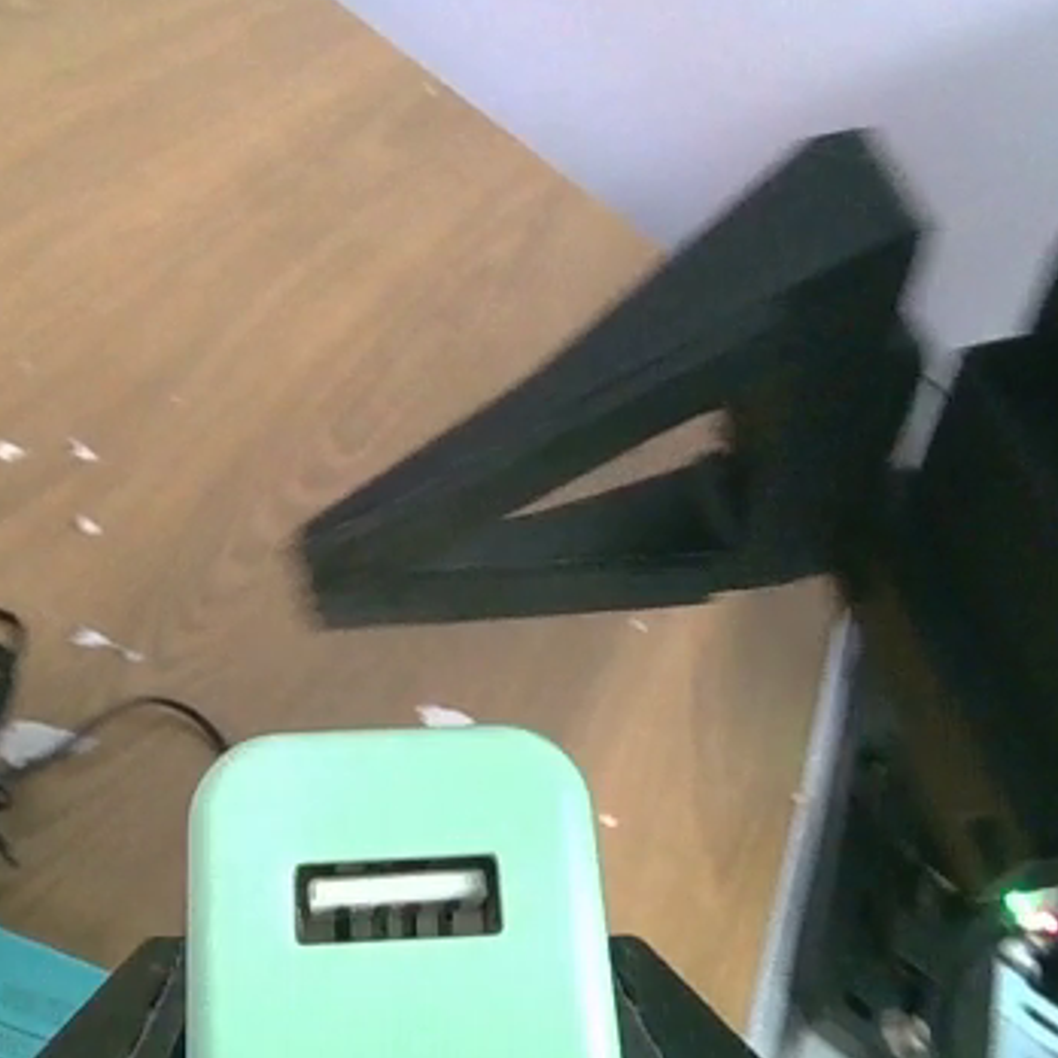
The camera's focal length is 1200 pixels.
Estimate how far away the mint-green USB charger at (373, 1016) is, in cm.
7.3
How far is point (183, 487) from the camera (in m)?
0.362
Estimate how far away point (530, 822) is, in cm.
7.5
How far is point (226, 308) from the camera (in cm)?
41.6
